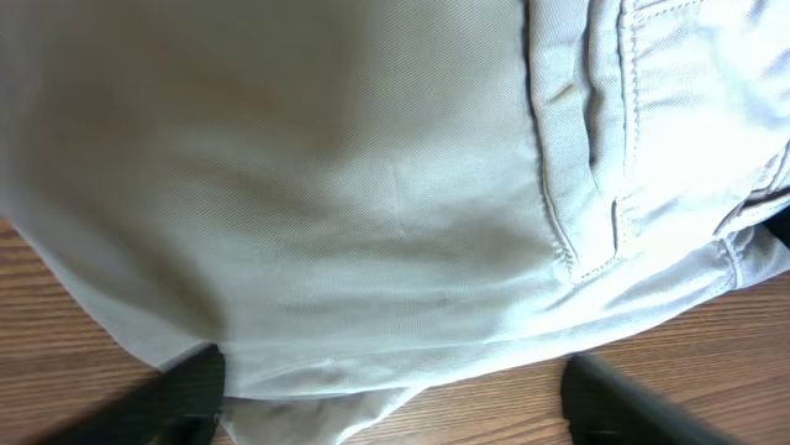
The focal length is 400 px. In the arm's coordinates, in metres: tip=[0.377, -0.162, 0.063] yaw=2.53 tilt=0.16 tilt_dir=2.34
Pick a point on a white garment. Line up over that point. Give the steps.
White garment: at (338, 187)
Where the gripper would land: (366, 229)
Gap right in the picture ≈ -0.009 m
Gap up in the picture ≈ 0.018 m
Picture right, in the arm's axes = (cos(yaw), sin(yaw)) = (cos(2.53), sin(2.53)) = (-0.819, 0.574)
Picture up, in the arm's axes = (-sin(yaw), cos(yaw)) = (-0.574, -0.819)
Move = gap right * picture right + gap up * picture up = -0.009 * (-0.819, 0.574) + 0.018 * (-0.574, -0.819) = (-0.003, -0.020) m
New position = tip + move = (0.377, -0.162) + (-0.003, -0.020) = (0.374, -0.182) m
Length of the move = sqrt((-0.003)^2 + (-0.020)^2) = 0.02022 m
Lined up before moving (within 0.02 m)? 0.02022 >= 0.02, so no
